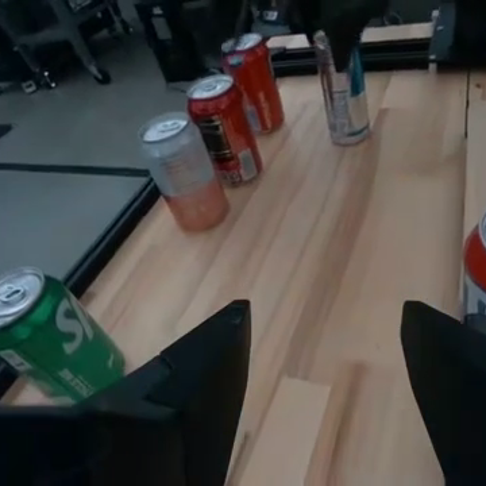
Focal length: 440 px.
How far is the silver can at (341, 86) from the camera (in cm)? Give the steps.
True size ≈ 4.8 cm
Endpoints: (323, 90), (363, 82)
Size in pixels = √((363 - 323)² + (90 - 82)²) = 41 px
Depth = focal length · true size / size in pixels = 440 · 4.8 / 41 = 51.5 cm
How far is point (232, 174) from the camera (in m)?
0.536
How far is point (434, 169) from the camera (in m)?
0.499
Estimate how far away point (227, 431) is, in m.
0.083
